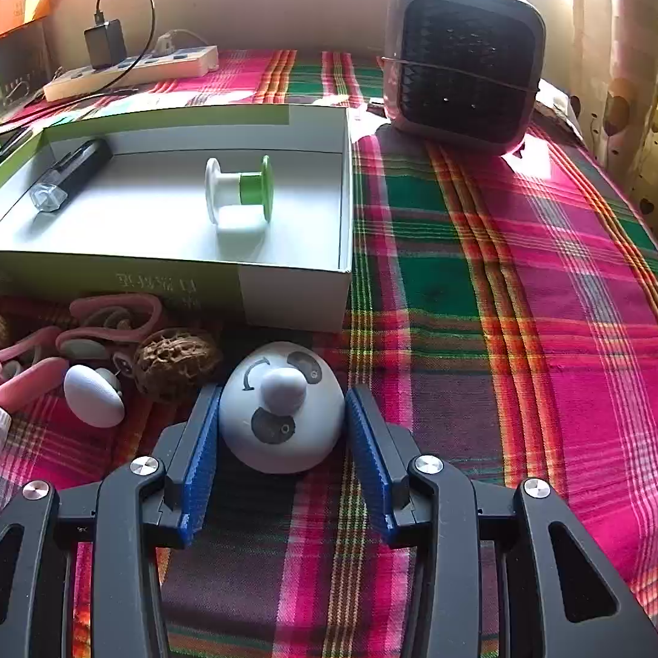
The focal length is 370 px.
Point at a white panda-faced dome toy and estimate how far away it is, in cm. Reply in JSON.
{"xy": [282, 401], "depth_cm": 10.4}
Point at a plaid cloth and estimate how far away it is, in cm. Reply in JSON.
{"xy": [521, 322], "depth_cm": 14.7}
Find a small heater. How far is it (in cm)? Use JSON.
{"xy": [464, 45], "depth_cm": 18.3}
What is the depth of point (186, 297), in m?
0.14
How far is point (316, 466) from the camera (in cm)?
11.5
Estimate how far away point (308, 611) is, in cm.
8.3
